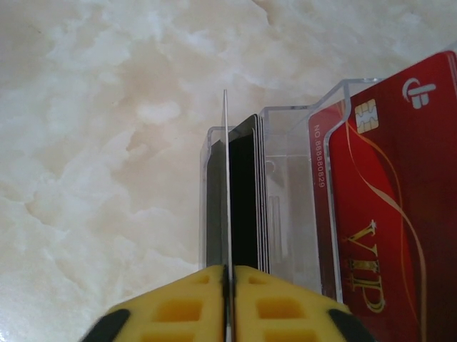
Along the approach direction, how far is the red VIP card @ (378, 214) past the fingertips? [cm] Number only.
0.8
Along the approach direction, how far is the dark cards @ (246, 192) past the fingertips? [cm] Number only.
3.2
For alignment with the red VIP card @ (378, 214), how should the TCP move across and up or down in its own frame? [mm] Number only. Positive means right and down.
(49, -20)
